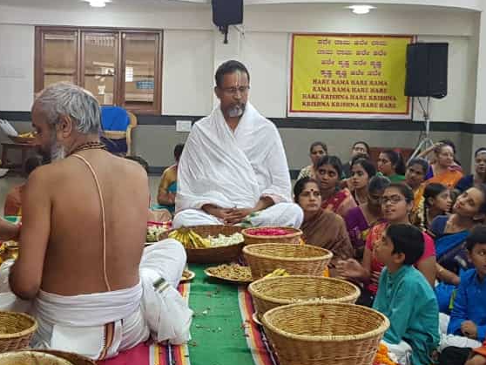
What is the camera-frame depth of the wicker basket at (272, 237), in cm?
417.8
